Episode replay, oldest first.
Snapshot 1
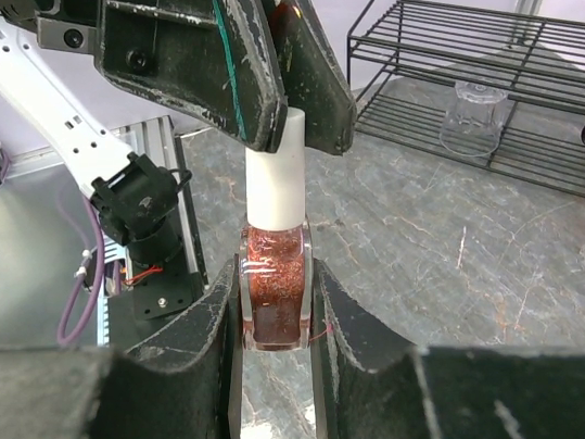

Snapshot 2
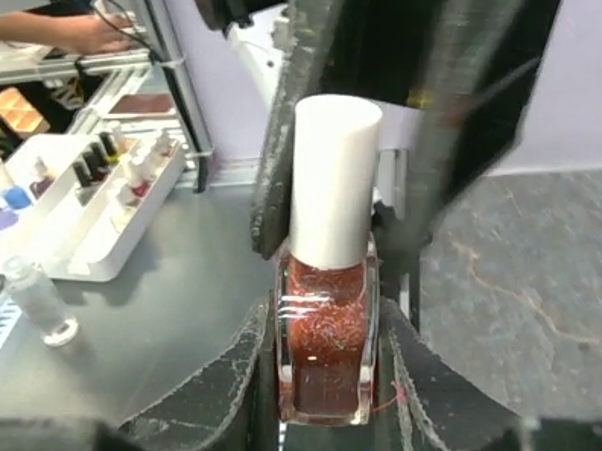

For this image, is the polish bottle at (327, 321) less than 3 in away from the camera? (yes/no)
no

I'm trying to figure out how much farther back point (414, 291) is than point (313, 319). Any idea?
approx. 20.9 in

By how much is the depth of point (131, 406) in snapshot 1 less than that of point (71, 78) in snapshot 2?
47.7 in

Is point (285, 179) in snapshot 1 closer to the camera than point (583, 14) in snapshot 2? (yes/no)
yes

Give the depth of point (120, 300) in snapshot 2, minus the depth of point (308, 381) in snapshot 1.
11.3 in

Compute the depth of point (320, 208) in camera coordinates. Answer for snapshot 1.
approx. 23.0 in

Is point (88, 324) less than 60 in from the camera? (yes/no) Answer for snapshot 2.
yes

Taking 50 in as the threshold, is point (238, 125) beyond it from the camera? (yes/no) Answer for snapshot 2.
no

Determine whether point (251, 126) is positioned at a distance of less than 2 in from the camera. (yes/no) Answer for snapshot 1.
no

